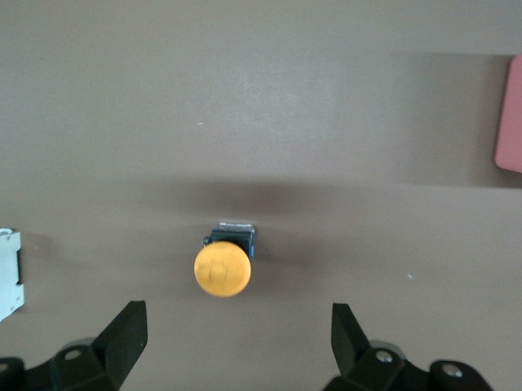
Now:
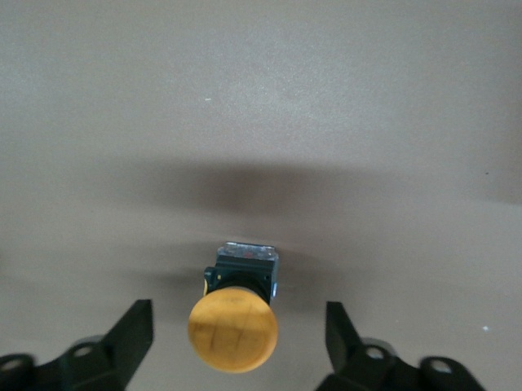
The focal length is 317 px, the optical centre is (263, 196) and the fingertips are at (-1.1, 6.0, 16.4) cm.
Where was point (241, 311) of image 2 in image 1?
[226, 254]
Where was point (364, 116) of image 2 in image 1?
[309, 129]
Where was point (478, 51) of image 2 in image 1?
[383, 82]
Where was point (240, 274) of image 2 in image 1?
[227, 238]
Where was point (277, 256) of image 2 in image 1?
[254, 229]
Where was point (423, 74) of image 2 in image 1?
[347, 98]
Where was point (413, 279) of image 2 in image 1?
[353, 243]
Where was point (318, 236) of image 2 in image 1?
[283, 215]
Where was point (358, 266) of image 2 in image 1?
[314, 235]
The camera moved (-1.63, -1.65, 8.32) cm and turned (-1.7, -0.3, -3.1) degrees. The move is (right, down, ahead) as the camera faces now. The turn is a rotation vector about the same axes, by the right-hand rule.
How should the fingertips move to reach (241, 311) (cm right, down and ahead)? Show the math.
In image 1: (226, 254)
Lens distortion: small
With the camera's turn undone = (226, 254) rotated by (1.7, 0.3, 3.1) degrees = (225, 242)
Disparity in y = 242 - 311 = -69 px
Pixels from centre = 242 - 196 = 46 px
Depth = (focal length × move down - pixels from centre × move ahead) / disparity = (317 × (-1.65) - 46 × 8.32) / (-69) = (-523.05 - 382.72) / (-69) = -905.77 / (-69) = 13.1 cm
Right of the camera = (x - centre x) × depth / focal length = (241 - 263) × 13.1 / 317 = -0.9 cm
Down from the camera = (y - centre y) × depth / focal length = (311 - 196) × 13.1 / 317 = 4.8 cm
From the fingertips = (right, down, depth) - fingertips = (-0.9, 4.8, 13.1) - (-1.1, 6.0, 16.4) = (0.2, -1.2, -3.3) cm
If I closed now, would that point be between the fingertips? maybe
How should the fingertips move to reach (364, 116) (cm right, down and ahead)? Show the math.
In image 1: (309, 129)
Lens distortion: small
With the camera's turn undone = (309, 129) rotated by (1.7, 0.3, 3.1) degrees = (315, 122)
Disparity in x = 315 - 364 = -49 px
Pixels from centre = 315 - 263 = 52 px
Depth = (focal length × move right - pixels from centre × move ahead) / disparity = (317 × (-1.63) - 52 × 8.32) / (-49) = (-516.71 - 432.64) / (-49) = -949.35 / (-49) = 19.4 cm
Right of the camera = (x - centre x) × depth / focal length = (364 - 263) × 19.4 / 317 = 6.2 cm
Down from the camera = (y - centre y) × depth / focal length = (116 - 196) × 19.4 / 317 = -4.9 cm
From the fingertips = (right, down, depth) - fingertips = (6.2, -4.9, 19.4) - (-1.1, 6.0, 16.4) = (7.3, -10.9, 3.0) cm
If I closed now, would that point be between the fingertips? no
